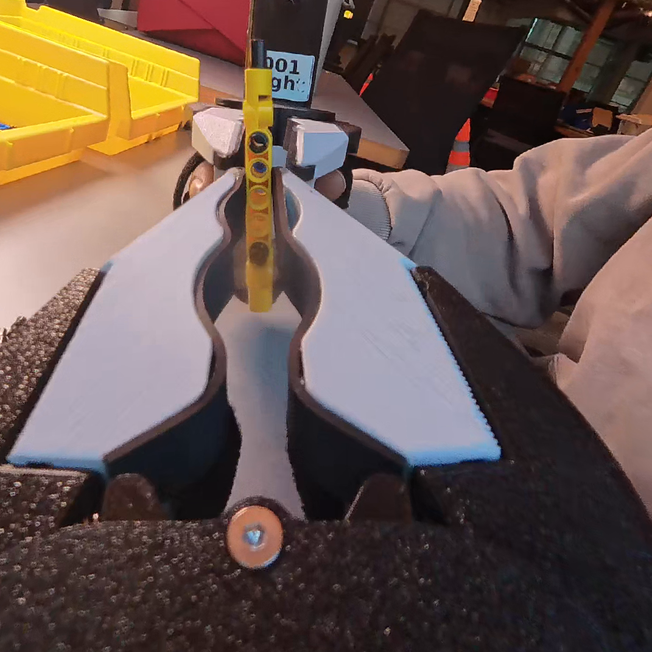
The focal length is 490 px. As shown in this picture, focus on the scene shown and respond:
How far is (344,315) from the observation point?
3.48 inches

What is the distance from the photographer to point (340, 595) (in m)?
0.055

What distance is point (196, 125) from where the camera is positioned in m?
0.192

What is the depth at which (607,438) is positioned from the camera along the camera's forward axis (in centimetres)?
31.2

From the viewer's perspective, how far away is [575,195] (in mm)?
422

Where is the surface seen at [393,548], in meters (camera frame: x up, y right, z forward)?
(-0.022, 0.006, 0.058)

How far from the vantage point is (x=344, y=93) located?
1.154m

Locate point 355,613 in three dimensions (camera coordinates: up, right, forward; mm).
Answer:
(-26, 2, 54)

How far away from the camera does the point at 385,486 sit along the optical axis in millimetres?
67

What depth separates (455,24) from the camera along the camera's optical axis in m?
1.225

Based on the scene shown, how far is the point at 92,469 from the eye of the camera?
6.5cm

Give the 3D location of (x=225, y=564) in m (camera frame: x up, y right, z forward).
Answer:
(-0.023, -0.011, 0.055)
